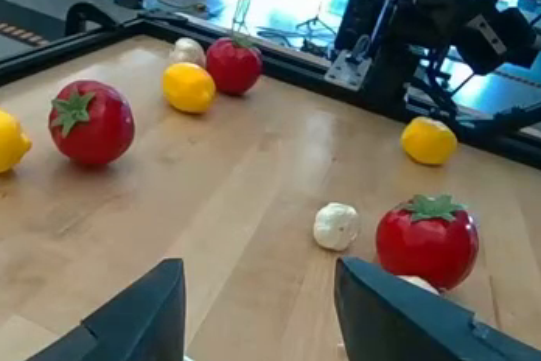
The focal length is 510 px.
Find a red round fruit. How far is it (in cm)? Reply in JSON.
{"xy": [90, 119], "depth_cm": 38.3}
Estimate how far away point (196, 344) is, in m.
0.29
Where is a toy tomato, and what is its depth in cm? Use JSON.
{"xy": [426, 231], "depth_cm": 34.6}
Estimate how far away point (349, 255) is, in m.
0.40
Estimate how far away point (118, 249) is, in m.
0.35
